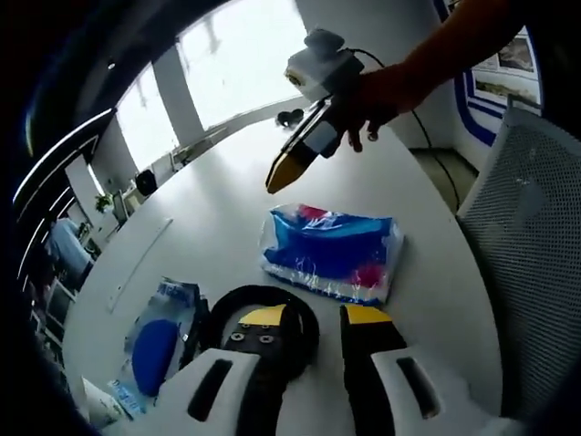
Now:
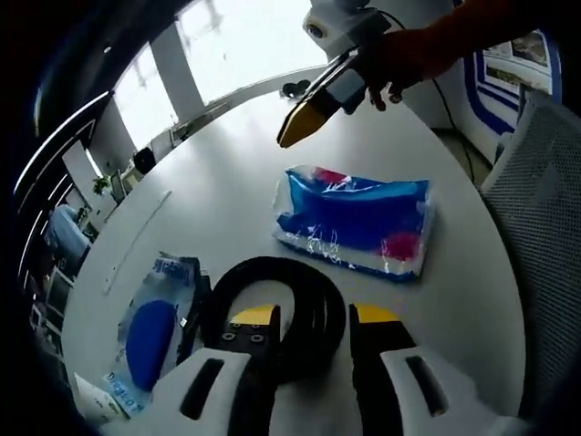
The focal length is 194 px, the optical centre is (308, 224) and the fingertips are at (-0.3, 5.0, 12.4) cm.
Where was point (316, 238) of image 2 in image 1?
[298, 269]
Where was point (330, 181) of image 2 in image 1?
[312, 217]
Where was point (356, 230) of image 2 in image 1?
[330, 262]
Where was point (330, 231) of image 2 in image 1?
[309, 263]
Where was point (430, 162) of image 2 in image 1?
[409, 192]
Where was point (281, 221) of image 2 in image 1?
[267, 254]
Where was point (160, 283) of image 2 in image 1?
[164, 304]
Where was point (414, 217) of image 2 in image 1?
[380, 250]
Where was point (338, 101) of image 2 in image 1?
[315, 152]
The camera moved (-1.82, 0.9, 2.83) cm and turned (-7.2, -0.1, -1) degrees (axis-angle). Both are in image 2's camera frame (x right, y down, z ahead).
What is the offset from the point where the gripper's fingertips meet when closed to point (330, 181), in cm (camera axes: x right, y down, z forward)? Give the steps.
In image 1: (312, 217)
Lens distortion: too large to triangulate
Depth by eye ≈ 21.1 cm
Right of the camera = (x - centre x) × depth / focal length = (330 - 308) × 21.1 / 194 = 2.4 cm
Down from the camera = (y - centre y) × depth / focal length = (181 - 224) × 21.1 / 194 = -4.7 cm
Offset = (right, down, depth) - fingertips = (2.4, -4.7, 21.1) - (-0.3, 5.0, 12.4) = (2.7, -9.7, 8.7) cm
Between the fingers? no
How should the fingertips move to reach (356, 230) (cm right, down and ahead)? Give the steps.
In image 1: (330, 262)
Lens distortion: small
With the camera's turn undone = (330, 262) rotated by (7.2, 0.1, 1) degrees = (330, 238)
Parallax in x = 330 - 356 = -26 px
Pixels from centre = 330 - 308 = 22 px
Depth = (focal length × move right - pixels from centre × move ahead) / parallax = (194 × (-1.82) - 22 × 2.83) / (-26) = (-353.08 - 62.26) / (-26) = -415.34 / (-26) = 16.0 cm
Right of the camera = (x - centre x) × depth / focal length = (356 - 308) × 16.0 / 194 = 4.0 cm
Down from the camera = (y - centre y) × depth / focal length = (230 - 224) × 16.0 / 194 = 0.5 cm
Offset = (right, down, depth) - fingertips = (4.0, 0.5, 16.0) - (-0.3, 5.0, 12.4) = (4.3, -4.5, 3.6) cm
Between the fingers? no
